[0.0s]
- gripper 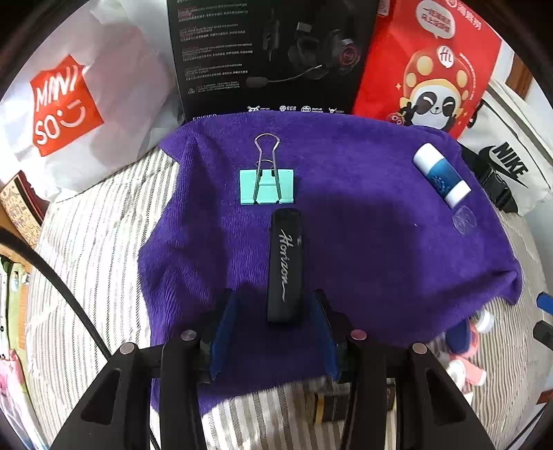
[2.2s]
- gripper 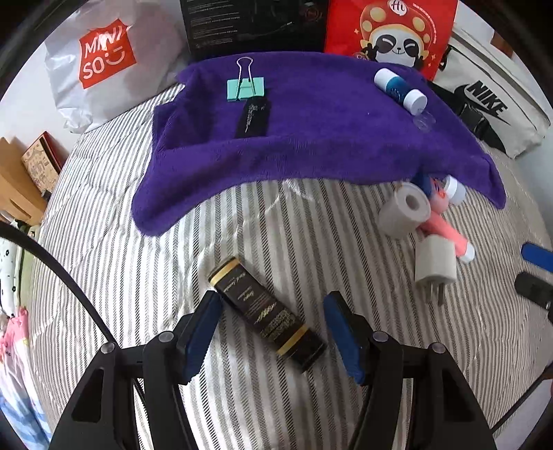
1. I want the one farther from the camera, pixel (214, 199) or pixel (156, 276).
Pixel (214, 199), it's more distant.
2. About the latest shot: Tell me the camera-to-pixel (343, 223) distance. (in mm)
It's about 141 millimetres away.
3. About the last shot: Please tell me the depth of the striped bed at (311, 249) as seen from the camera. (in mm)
The camera is 135 millimetres from the striped bed at (311, 249).
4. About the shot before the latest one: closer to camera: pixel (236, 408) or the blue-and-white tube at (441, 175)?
The nearer one is pixel (236, 408).
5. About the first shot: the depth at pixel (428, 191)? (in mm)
The camera is 187 millimetres from pixel (428, 191).
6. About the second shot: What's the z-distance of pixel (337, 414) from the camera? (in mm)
Around 91 millimetres.
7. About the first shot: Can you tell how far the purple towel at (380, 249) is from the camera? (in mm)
The camera is 151 millimetres from the purple towel at (380, 249).
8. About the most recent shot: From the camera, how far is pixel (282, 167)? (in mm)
About 142 millimetres.
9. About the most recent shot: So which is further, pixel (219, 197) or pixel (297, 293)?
Pixel (219, 197).
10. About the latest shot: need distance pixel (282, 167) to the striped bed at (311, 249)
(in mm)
They're about 59 millimetres apart.
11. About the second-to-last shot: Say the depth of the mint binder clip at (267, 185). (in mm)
Roughly 158 millimetres.
